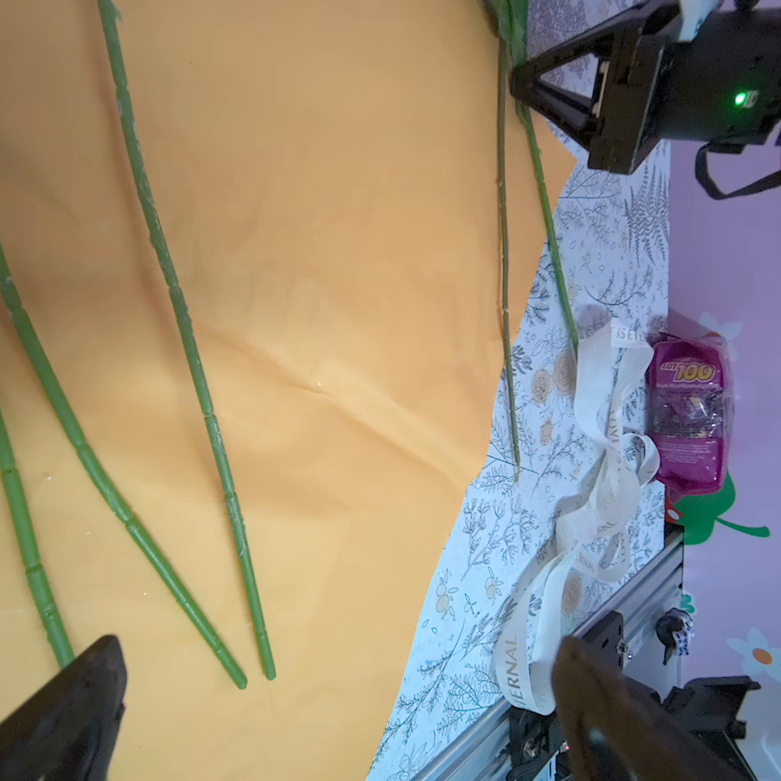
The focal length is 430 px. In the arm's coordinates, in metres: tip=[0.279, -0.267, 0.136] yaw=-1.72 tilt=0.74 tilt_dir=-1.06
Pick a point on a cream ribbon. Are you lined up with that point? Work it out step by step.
Cream ribbon: at (607, 433)
Spot straight below the gripper: (172, 521)
Gap right in the picture ≈ 0.419 m
Gap up in the picture ≈ 0.013 m
Picture right, in the arm's axes = (cos(yaw), sin(yaw)) = (cos(-1.72), sin(-1.72)) = (-0.149, -0.989)
Picture up, in the arm's axes = (-sin(yaw), cos(yaw)) = (0.989, -0.149)
Move = gap right × picture right + gap up × picture up = 0.419 × (-0.149, -0.989) + 0.013 × (0.989, -0.149) = (-0.050, -0.416) m
Goal = tip + move = (0.279, -0.267) + (-0.050, -0.416) = (0.229, -0.683) m
Distance to move = √((-0.050)² + (-0.416)²) = 0.419 m
Lined up (within 0.02 m)? 0.419 ≥ 0.02, so no
